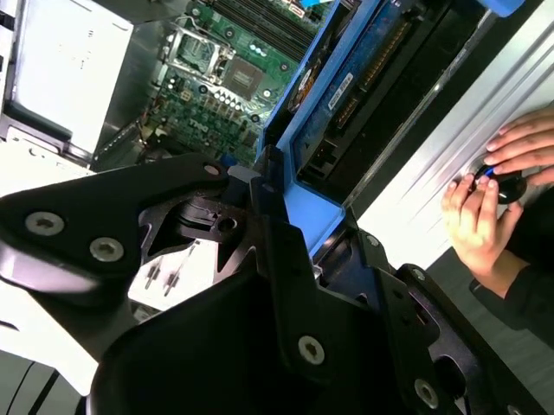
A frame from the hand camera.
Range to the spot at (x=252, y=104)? In camera coordinates, the spot at (x=252, y=104) has a depth of 44.1 cm.
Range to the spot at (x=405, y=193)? In camera coordinates, the spot at (x=405, y=193) has a depth of 52.8 cm.
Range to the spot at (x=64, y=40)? In camera coordinates, the spot at (x=64, y=40) has a depth of 27.7 cm.
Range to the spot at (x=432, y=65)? In camera coordinates, the spot at (x=432, y=65) has a depth of 12.0 cm.
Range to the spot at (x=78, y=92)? In camera coordinates, the spot at (x=78, y=92) has a depth of 29.9 cm.
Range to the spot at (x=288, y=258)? In camera coordinates, the spot at (x=288, y=258) has a depth of 8.7 cm.
